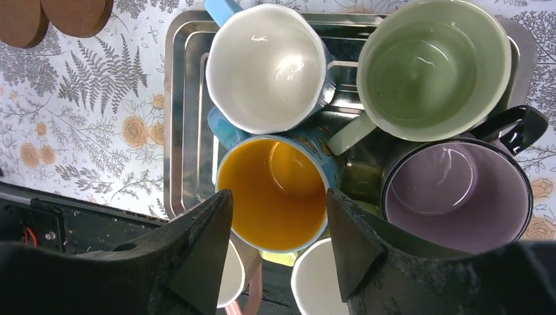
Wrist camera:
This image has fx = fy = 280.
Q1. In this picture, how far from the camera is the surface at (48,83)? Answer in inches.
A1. about 15.6in

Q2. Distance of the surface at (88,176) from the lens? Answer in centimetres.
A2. about 40.8cm

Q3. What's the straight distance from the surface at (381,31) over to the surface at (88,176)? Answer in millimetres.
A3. about 426mm

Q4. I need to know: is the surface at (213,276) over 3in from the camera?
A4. yes

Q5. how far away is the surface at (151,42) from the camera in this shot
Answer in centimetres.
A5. about 33.4cm

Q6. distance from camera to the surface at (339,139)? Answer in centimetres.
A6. about 21.2cm

